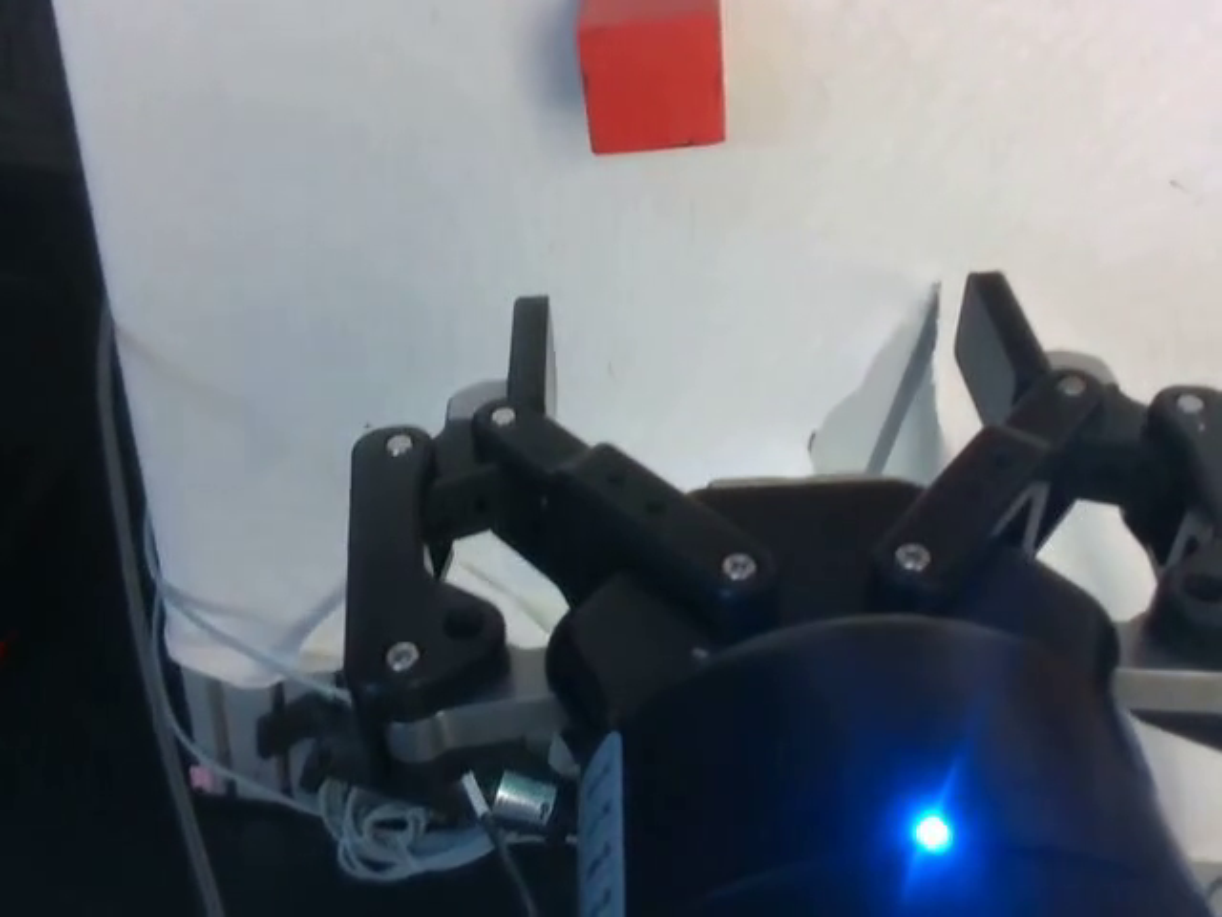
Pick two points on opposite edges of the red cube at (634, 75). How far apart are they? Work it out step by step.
Real size ~ 4.9 cm
Opposite edges: (580, 78), (721, 72)
Size in the image = sqrt((721 - 580)**2 + (78 - 72)**2) = 141 px
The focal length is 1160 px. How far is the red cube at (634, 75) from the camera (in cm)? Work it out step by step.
Distance = focal length * real size / size in the image = 1160 * 4.9 / 141 = 40.3 cm
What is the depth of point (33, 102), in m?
1.279
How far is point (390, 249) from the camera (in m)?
0.525
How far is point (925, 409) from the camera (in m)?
0.550
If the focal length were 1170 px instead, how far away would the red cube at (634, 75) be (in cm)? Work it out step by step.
Distance = focal length * real size / size in the image = 1170 * 4.9 / 141 = 40.7 cm
